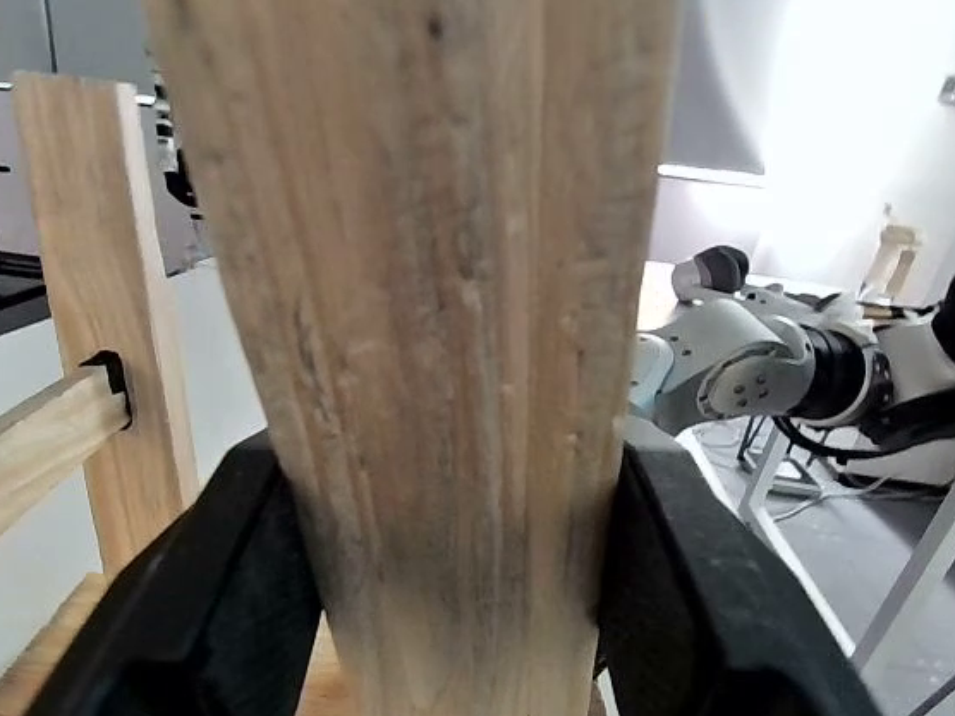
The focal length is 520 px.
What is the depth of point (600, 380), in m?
0.061
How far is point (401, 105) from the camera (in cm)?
5.0
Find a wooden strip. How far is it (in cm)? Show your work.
Pixel: (98, 167)
Opposite edges: (55, 326), (173, 304)
Apparent span = √((173 − 55)² + (326 − 304)²) = 120 px
Real span ≈ 4.2 cm
Depth = focal length × real span / apparent span = 520 × 4.2 / 120 = 18.2 cm
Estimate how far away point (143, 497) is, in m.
0.208
